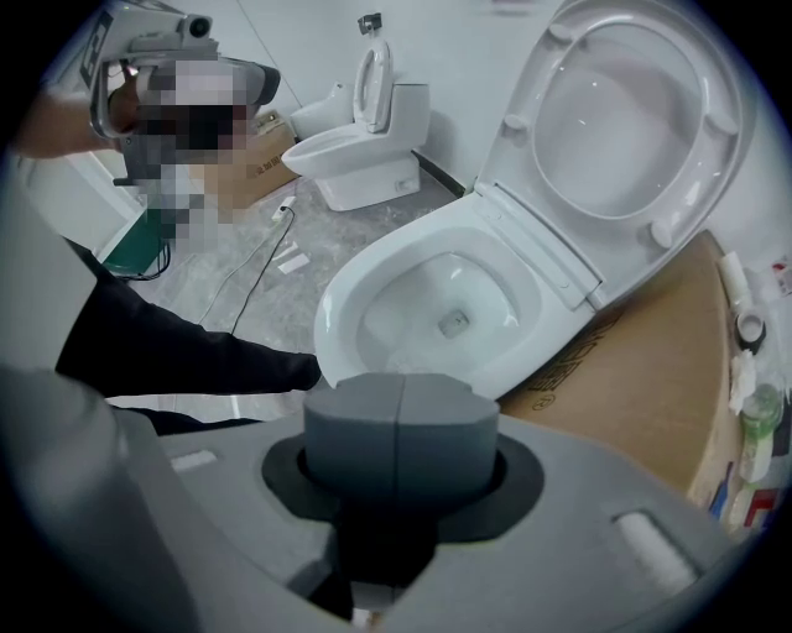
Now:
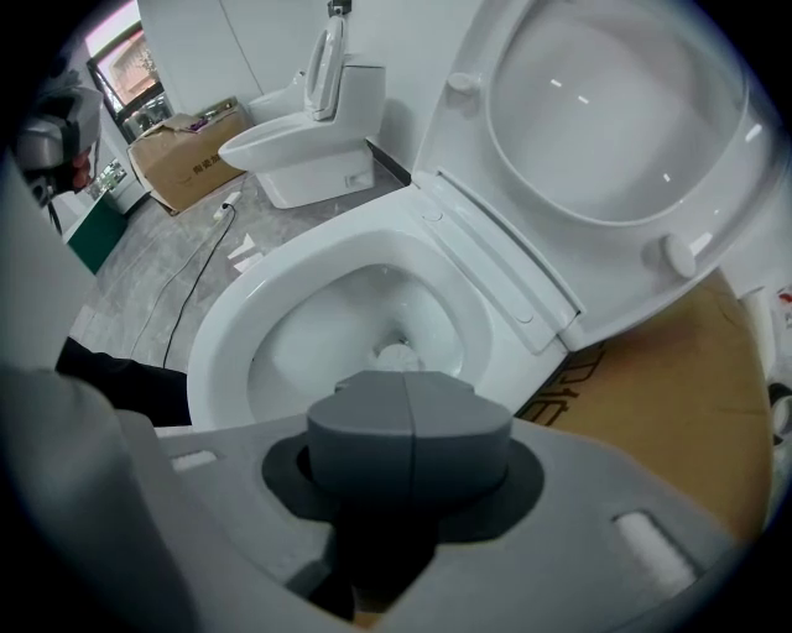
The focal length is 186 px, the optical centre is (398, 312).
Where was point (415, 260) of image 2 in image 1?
[479, 247]
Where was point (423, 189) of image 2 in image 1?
[485, 196]
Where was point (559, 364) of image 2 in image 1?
[590, 320]
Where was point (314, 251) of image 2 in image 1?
[413, 238]
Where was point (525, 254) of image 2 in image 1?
[560, 241]
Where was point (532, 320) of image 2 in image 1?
[569, 286]
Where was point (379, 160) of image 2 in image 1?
[423, 166]
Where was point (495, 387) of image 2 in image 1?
[544, 334]
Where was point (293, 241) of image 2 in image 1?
[395, 231]
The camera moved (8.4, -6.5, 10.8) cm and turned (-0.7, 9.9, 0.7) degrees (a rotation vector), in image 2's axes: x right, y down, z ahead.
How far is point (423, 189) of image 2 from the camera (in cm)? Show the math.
Same point in image 1: (485, 196)
Lens distortion: too large to triangulate
Depth by eye ≈ 27.9 cm
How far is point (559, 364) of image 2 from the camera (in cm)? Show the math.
Same point in image 1: (590, 320)
Lens distortion: too large to triangulate
Depth by eye ≈ 20.7 cm
